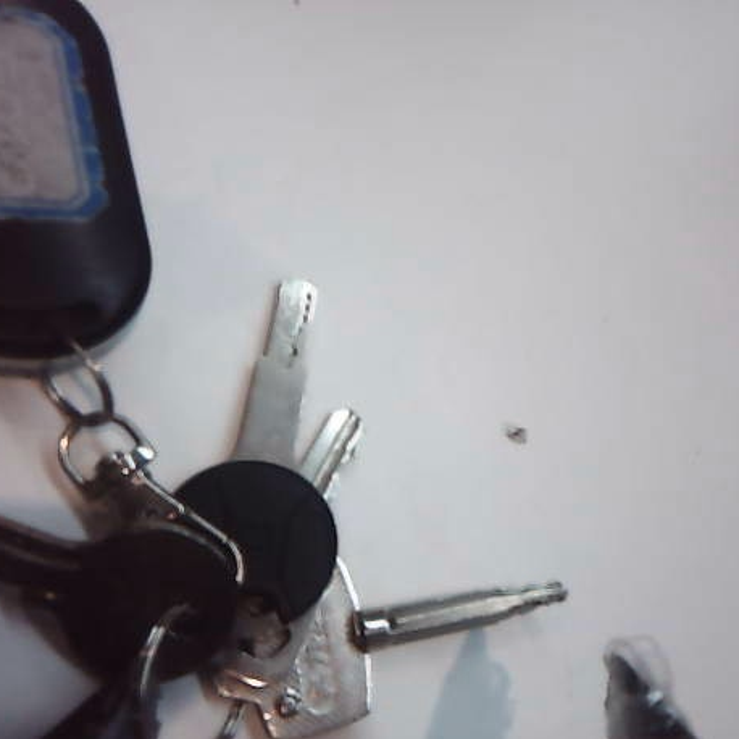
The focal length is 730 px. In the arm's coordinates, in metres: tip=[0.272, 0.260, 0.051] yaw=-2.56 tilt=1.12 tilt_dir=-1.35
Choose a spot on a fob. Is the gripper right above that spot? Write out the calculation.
Fob: at (15, 178)
Going straight down, the gripper lands at: (297, 680)
Offset right in the picture ~ -0.055 m
Offset up in the picture ~ 0.061 m
Picture right, in the arm's axes = (cos(yaw), sin(yaw)) = (cos(-2.56), sin(-2.56)) = (-0.836, -0.549)
Picture up, in the arm's axes = (-sin(yaw), cos(yaw)) = (0.549, -0.836)
Move = offset right * picture right + offset up * picture up = -0.055 * (-0.836, -0.549) + 0.061 * (0.549, -0.836) = (0.079, -0.021) m
Target = tip + move = (0.272, 0.260) + (0.079, -0.021) = (0.351, 0.239) m
Distance to move = sqrt(0.079**2 + (-0.021)**2) = 0.082 m
Lined up (within 0.02 m)? 0.082 >= 0.02, so no
